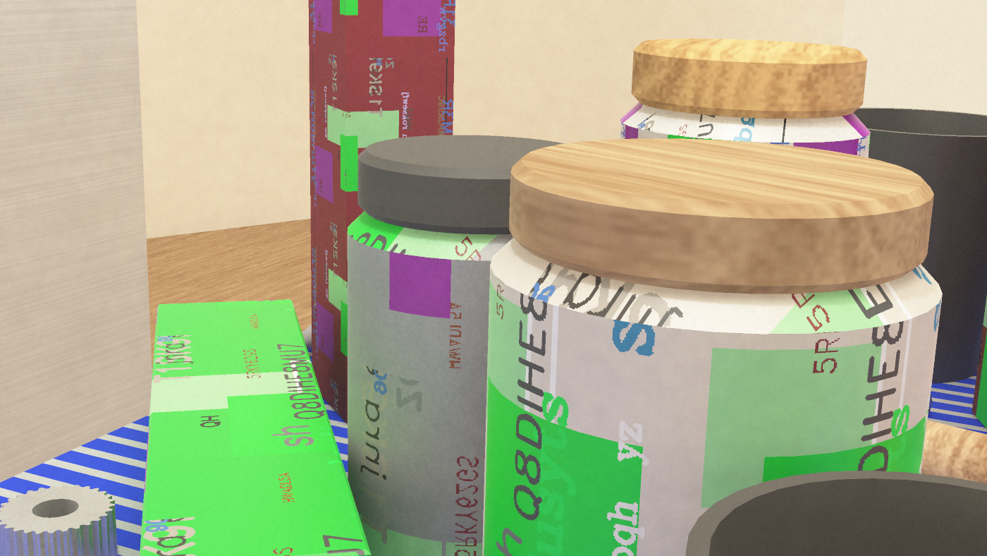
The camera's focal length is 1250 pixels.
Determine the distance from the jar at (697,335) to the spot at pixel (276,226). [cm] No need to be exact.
376 centimeters
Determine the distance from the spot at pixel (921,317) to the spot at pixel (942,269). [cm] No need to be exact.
28 centimeters
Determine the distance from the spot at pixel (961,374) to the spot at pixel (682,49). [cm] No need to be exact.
26 centimeters
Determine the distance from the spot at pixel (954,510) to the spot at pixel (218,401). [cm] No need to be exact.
21 centimeters
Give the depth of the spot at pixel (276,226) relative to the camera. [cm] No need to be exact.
389 centimeters
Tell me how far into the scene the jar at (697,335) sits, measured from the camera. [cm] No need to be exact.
20 centimeters
